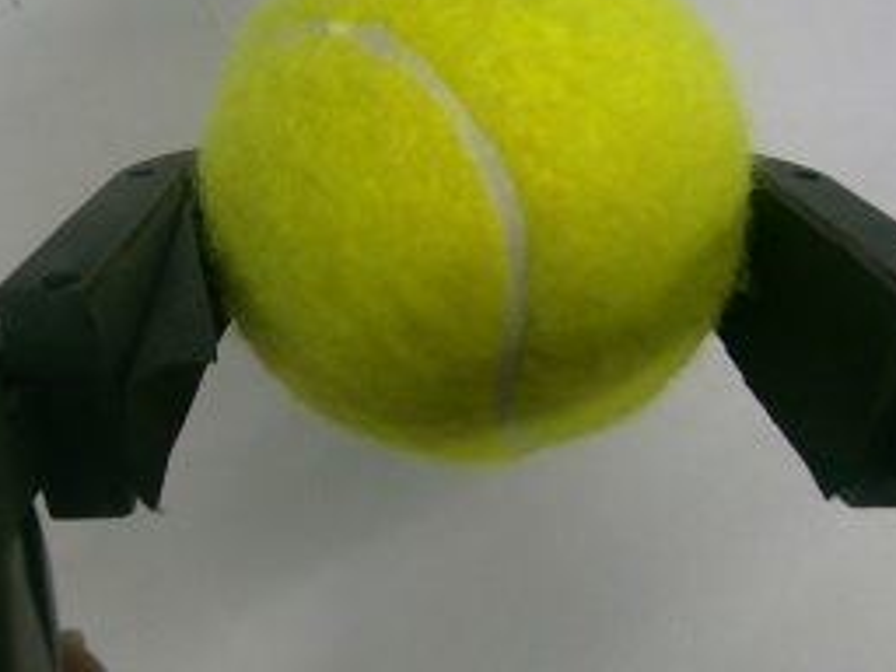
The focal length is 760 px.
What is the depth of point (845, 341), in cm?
8.2
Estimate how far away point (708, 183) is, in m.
0.09
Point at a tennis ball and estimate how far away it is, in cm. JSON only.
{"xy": [474, 155], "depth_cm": 7.5}
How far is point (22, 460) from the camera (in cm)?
6.9
